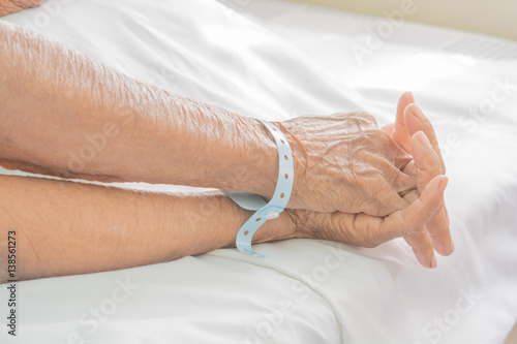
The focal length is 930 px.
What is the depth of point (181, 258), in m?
0.70
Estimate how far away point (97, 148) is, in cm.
64.8
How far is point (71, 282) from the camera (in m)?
0.64
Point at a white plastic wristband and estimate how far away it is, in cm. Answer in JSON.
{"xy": [260, 201], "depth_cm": 73.3}
